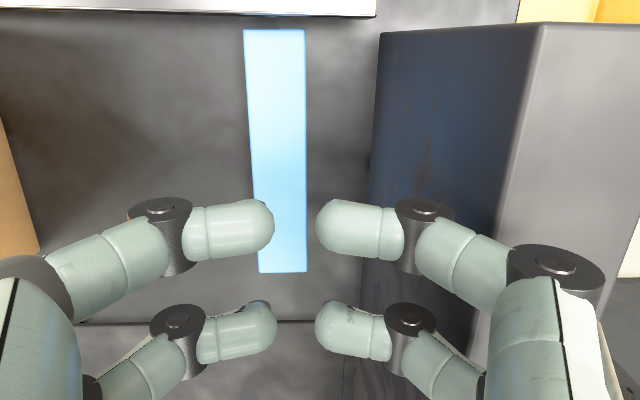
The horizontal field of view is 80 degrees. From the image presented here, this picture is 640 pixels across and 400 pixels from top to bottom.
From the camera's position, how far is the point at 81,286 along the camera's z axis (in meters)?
0.077

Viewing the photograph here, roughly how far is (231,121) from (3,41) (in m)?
0.146

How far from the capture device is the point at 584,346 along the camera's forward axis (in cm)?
6.0

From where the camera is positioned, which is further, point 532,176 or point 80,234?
point 80,234

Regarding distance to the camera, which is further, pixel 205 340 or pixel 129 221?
pixel 205 340

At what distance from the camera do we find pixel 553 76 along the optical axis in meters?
0.086

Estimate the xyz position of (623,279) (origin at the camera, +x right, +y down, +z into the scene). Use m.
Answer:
(1.093, 0.286, 1.376)

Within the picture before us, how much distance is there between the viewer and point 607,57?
8.5 centimetres

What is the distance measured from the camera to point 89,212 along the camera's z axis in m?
0.285

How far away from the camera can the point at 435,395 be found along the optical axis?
4.03 inches

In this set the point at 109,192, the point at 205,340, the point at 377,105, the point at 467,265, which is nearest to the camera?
the point at 467,265

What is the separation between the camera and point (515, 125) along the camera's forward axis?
91 millimetres

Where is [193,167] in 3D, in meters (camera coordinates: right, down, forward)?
(-0.091, -0.023, 0.276)

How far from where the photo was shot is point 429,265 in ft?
0.308

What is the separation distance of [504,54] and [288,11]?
0.446ft

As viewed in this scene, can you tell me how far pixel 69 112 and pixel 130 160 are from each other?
4.8 centimetres

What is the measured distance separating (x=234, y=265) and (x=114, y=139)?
128 millimetres

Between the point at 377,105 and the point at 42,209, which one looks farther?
the point at 42,209

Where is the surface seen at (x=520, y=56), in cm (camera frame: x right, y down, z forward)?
(4.6, -3.3, 8.8)

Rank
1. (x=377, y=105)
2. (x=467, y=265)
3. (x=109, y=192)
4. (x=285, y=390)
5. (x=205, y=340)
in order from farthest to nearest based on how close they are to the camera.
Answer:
1. (x=285, y=390)
2. (x=109, y=192)
3. (x=377, y=105)
4. (x=205, y=340)
5. (x=467, y=265)

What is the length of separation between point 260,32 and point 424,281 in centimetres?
15.7

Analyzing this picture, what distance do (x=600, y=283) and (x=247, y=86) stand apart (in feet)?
0.643

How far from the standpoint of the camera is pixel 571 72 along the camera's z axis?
0.085 meters
